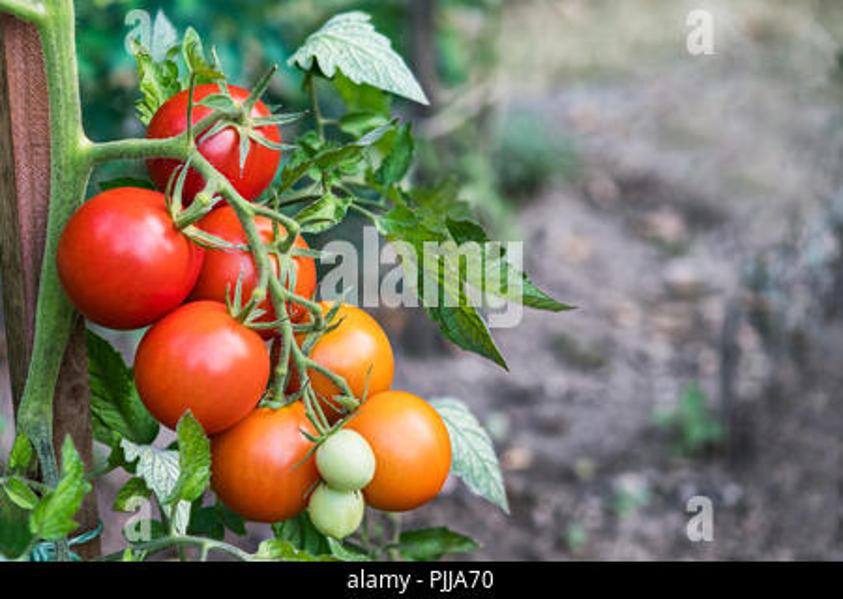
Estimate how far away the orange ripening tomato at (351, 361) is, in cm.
84.6
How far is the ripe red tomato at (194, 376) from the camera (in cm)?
80.7
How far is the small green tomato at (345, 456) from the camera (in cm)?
81.0
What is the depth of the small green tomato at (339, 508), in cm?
82.2
